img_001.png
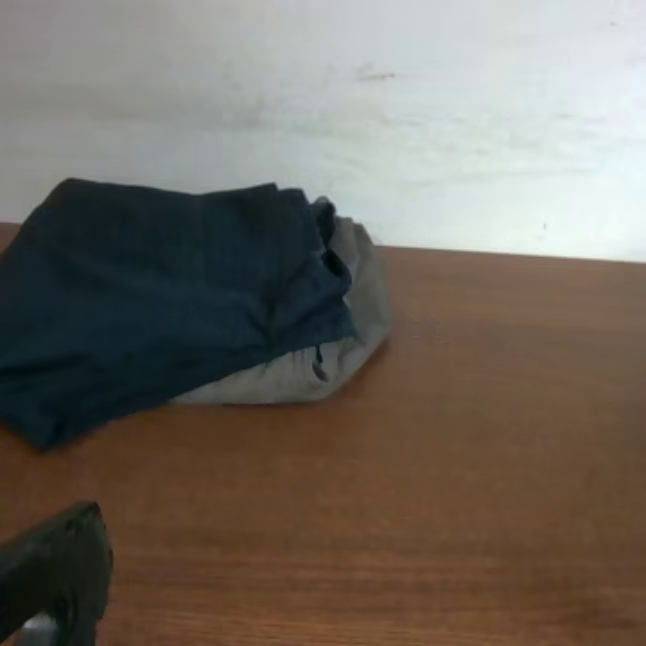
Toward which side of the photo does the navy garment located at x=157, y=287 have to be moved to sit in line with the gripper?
Right.
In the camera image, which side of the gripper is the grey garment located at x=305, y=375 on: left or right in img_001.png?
Left.
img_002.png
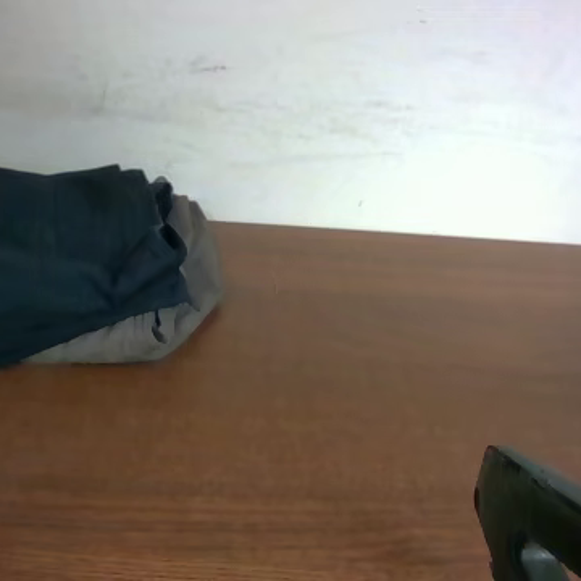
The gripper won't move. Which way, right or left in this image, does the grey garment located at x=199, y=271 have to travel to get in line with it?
Right.
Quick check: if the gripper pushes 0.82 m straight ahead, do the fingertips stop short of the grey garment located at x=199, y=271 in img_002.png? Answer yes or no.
No.
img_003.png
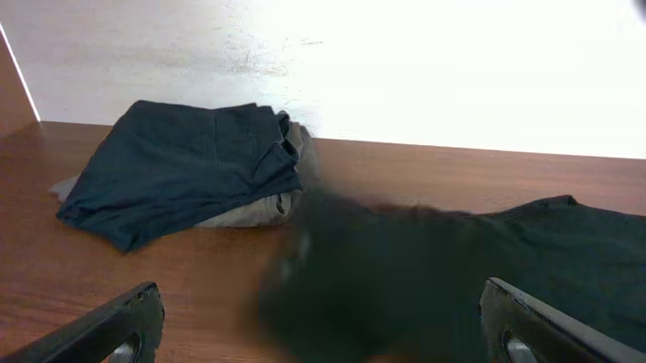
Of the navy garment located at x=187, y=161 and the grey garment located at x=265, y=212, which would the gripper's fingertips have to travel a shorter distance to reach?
The grey garment.
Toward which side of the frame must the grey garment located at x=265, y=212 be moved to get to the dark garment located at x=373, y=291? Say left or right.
Right.
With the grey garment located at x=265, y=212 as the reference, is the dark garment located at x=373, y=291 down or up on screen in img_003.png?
Down.
